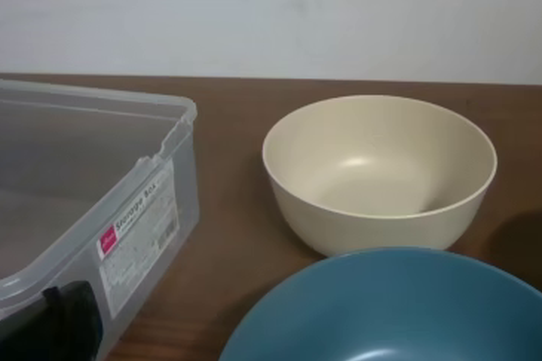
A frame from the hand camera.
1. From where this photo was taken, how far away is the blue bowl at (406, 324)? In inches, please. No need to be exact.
~10in.
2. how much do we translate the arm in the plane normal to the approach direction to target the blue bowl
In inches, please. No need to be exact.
2in to the right, 5in down.
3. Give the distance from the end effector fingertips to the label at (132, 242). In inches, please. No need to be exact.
~8in.
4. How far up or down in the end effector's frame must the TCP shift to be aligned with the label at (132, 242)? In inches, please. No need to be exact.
4in down.
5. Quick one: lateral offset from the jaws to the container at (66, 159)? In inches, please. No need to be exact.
8in to the left.
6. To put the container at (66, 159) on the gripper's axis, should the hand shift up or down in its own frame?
Down.
